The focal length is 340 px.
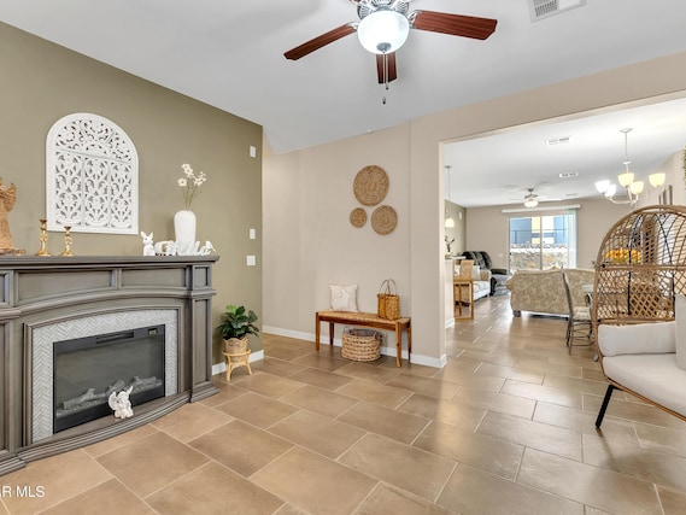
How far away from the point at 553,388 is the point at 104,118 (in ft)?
14.4

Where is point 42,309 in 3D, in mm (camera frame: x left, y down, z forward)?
(1830, 317, 2087)

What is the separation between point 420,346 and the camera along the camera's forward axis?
3739 millimetres

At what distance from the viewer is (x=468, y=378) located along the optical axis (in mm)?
3273

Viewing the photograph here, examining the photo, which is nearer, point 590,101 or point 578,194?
point 590,101

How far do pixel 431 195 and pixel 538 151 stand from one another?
280cm

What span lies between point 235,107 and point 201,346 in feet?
7.87

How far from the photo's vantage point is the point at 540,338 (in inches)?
185

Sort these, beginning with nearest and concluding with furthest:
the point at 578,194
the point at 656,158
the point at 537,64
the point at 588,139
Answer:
the point at 537,64 → the point at 588,139 → the point at 656,158 → the point at 578,194

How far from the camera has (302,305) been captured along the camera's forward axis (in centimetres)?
478

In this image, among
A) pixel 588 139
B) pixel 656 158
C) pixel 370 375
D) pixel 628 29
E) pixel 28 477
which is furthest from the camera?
pixel 656 158

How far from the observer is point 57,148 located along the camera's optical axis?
246 centimetres

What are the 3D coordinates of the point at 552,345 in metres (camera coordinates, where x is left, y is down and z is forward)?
(-2.71, 1.14, 4.32)

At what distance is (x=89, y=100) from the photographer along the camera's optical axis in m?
2.63

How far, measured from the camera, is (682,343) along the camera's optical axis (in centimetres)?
197

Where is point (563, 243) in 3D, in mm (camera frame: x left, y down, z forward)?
(-6684, -437, 10139)

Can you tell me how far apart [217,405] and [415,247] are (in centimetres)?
247

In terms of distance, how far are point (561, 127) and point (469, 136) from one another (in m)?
1.72

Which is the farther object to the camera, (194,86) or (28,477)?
(194,86)

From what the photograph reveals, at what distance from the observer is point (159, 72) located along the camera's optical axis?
2.85 meters

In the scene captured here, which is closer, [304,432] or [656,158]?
[304,432]

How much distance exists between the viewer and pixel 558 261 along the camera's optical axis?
10226 mm

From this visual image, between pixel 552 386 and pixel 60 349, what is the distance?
3.85 metres
